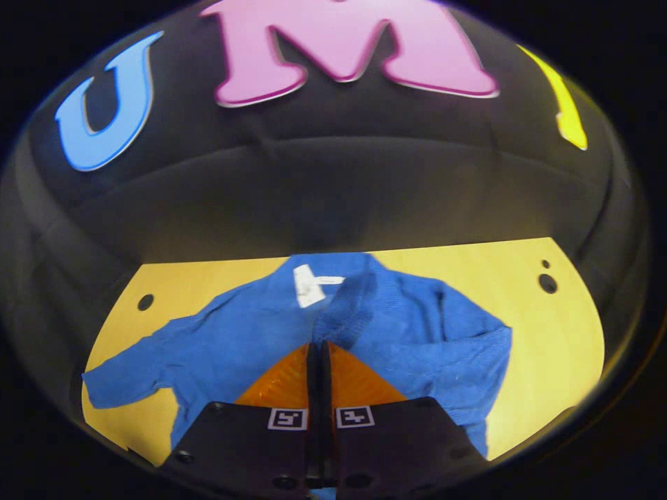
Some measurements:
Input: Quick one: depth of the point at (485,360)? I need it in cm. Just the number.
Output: 20.8
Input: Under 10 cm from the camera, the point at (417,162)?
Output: No.
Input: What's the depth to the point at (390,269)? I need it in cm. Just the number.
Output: 39.3
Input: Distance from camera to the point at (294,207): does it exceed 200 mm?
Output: Yes.
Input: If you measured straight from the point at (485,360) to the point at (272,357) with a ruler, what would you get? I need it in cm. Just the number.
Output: 29.2
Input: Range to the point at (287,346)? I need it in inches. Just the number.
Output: 10.9
